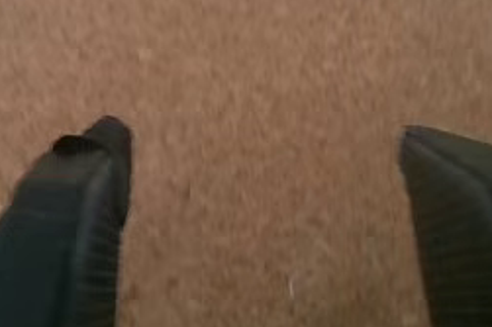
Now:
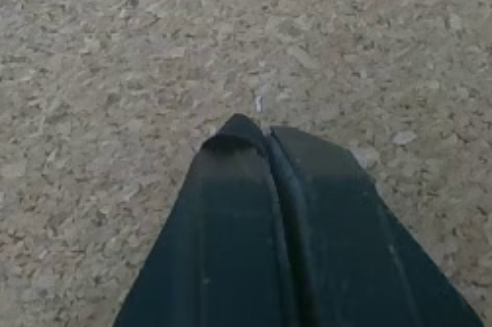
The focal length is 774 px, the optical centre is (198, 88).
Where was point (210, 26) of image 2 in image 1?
[250, 217]
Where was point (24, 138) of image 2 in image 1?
hidden
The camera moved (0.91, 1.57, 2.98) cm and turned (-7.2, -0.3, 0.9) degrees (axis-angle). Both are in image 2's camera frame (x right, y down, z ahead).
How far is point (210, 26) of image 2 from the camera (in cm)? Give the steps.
In image 1: (250, 217)
Lens distortion: small
With the camera's turn undone = (250, 217) rotated by (7.2, 0.3, -0.9) degrees = (255, 118)
Parallax in y = 118 − 26 = 92 px
Pixels from centre = 118 − 88 = 30 px
Depth = (focal length × move down − pixels from centre × move ahead) / parallax = (774 × 1.57 − 30 × 2.98) / 92 = (1215.18 − 89.4) / 92 = 1125.78 / 92 = 12.2 cm
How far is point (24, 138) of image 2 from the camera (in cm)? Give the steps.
In image 1: hidden, so can't triangulate
Depth by eye ≈ 11.0 cm
